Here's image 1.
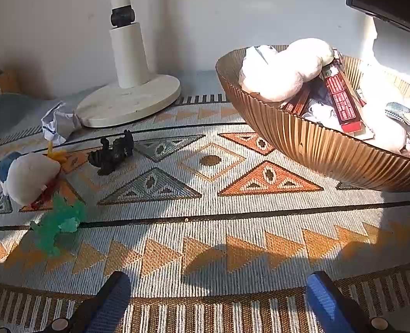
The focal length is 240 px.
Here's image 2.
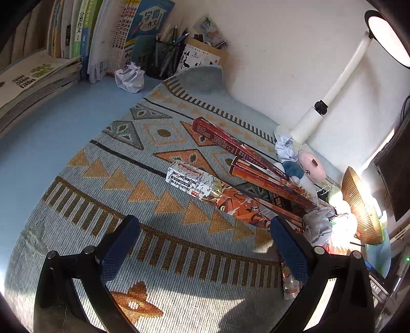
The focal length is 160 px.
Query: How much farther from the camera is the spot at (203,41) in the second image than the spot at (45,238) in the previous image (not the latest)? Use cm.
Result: 11.8 centimeters
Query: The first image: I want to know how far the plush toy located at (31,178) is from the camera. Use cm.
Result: 17.8 centimeters
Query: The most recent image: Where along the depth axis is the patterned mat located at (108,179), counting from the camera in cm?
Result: 13.0 centimeters
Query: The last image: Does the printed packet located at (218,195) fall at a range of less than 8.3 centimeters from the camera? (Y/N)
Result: N
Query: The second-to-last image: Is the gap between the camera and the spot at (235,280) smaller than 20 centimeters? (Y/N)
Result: Y
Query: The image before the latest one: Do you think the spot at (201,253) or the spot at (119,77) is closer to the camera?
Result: the spot at (201,253)
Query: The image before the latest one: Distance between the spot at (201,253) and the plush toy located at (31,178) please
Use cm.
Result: 17.0 centimeters
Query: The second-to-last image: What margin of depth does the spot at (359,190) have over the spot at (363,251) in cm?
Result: 4.5 centimeters
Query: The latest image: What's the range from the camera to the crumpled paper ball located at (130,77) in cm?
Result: 22.0 centimeters
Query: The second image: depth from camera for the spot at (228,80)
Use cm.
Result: 36.2 centimeters
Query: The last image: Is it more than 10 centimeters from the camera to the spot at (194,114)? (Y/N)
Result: Y
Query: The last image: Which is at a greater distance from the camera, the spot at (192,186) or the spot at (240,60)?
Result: the spot at (240,60)
